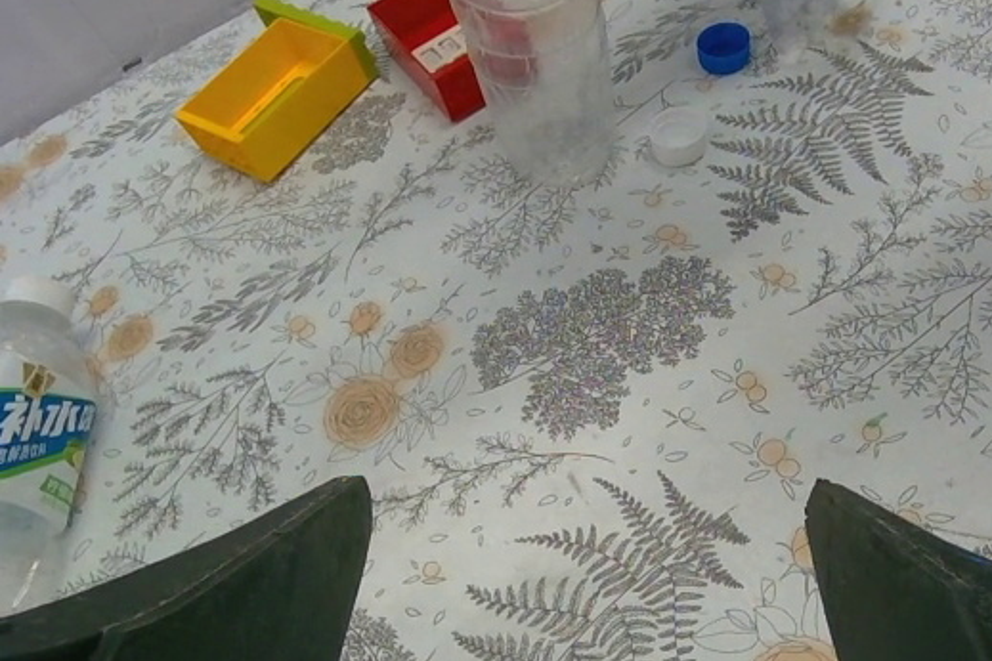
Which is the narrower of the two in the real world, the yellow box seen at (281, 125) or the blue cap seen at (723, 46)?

blue cap

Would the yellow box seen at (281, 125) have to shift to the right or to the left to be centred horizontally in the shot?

right

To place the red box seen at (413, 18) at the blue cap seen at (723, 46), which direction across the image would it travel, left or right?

right

